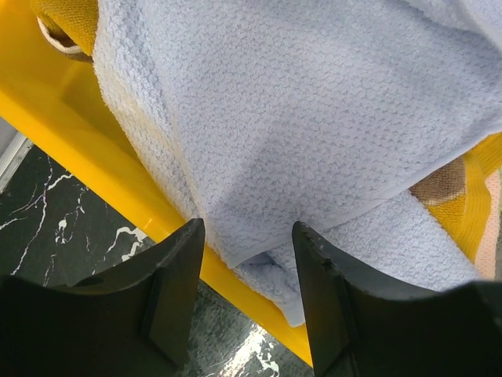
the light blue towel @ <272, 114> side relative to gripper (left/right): right
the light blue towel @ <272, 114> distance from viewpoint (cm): 15
